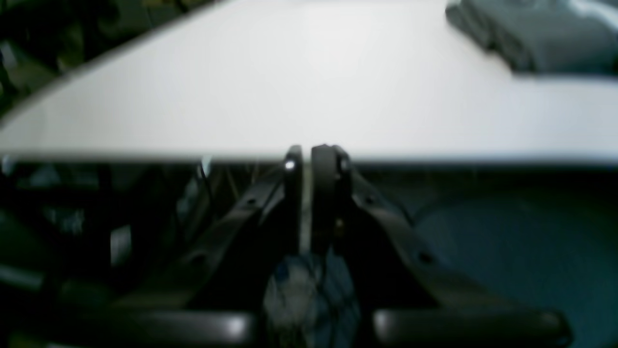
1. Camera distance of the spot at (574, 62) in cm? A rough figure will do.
28cm
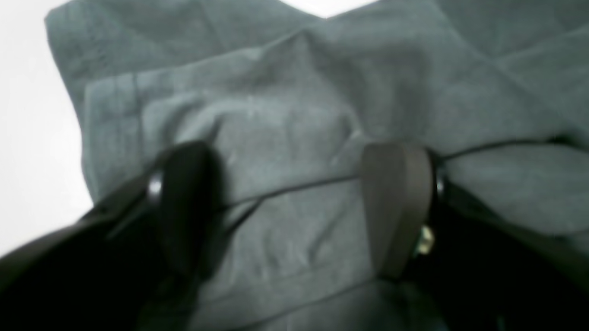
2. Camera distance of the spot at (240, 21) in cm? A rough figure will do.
13cm
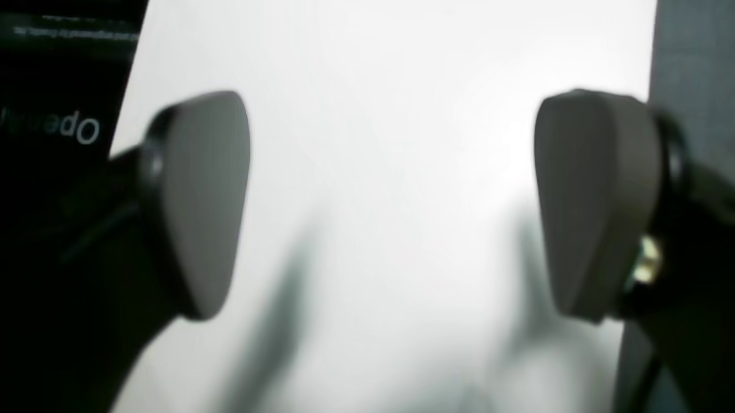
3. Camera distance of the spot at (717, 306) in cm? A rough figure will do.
7cm
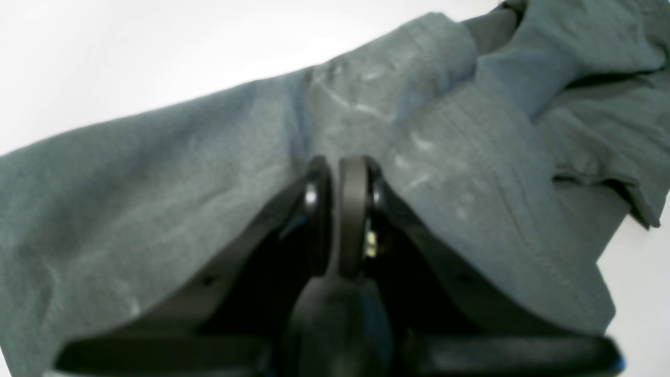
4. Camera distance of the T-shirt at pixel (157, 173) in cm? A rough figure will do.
13cm
